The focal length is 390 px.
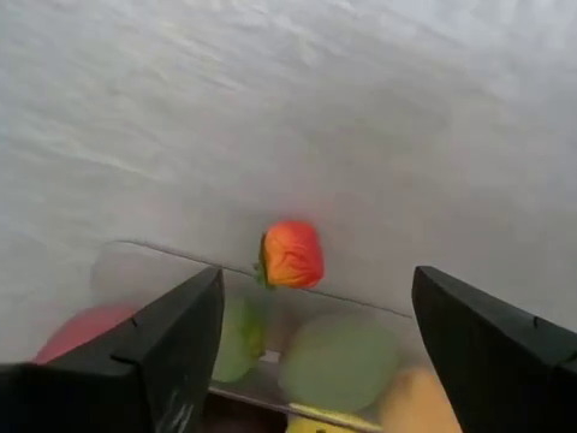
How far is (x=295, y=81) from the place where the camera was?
173mm

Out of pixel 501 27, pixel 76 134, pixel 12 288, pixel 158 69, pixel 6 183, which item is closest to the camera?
pixel 501 27

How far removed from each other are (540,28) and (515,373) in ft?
0.471

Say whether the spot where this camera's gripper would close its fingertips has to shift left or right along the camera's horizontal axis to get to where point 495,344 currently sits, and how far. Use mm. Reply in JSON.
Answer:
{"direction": "right", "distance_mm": 29}

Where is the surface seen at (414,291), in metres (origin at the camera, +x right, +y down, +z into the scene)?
(0.034, 0.020, 0.106)

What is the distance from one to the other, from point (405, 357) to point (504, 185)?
0.110m

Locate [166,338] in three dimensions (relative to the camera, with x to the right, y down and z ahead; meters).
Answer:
(-0.021, 0.021, 0.067)

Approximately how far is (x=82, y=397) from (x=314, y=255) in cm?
14.7

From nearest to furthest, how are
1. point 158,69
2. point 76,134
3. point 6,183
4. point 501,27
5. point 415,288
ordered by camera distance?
point 415,288 < point 501,27 < point 158,69 < point 76,134 < point 6,183

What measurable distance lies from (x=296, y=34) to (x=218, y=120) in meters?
0.053

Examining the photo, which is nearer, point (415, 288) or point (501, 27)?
point (415, 288)

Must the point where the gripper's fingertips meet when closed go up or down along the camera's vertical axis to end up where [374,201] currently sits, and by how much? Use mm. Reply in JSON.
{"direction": "up", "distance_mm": 27}

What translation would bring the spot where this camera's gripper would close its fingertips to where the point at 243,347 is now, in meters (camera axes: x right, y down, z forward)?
(-0.032, 0.045, 0.083)

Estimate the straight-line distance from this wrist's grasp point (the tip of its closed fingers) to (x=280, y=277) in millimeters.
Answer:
75

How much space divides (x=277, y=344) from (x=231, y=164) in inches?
4.64

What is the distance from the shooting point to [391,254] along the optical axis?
0.206 meters

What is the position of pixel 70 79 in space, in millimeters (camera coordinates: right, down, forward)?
(-105, -66, 185)

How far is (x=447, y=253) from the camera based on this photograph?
0.202 m

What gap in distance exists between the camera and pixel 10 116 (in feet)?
0.651

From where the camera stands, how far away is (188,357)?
78 millimetres

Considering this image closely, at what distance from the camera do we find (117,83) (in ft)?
0.601

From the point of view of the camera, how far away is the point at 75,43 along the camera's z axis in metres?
0.177

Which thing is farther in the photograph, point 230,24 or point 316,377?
point 316,377

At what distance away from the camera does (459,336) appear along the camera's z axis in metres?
0.083

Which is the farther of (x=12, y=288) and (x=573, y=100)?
(x=12, y=288)

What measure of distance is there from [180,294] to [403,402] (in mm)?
152

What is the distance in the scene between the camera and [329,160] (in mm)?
187
